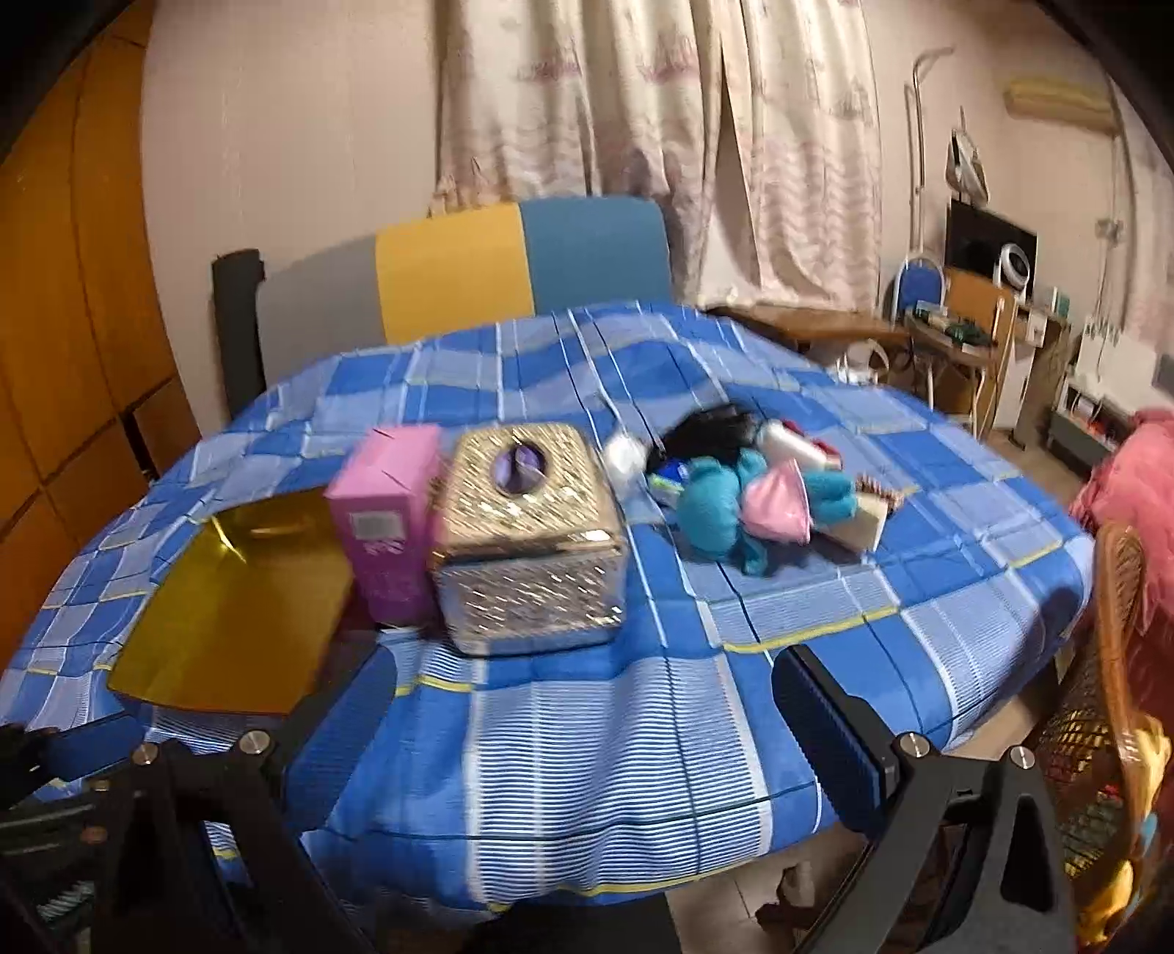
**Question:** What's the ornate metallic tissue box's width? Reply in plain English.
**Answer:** That'd be about 0.112 m.

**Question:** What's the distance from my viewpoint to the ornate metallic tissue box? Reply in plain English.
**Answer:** I'd estimate 0.256 m.

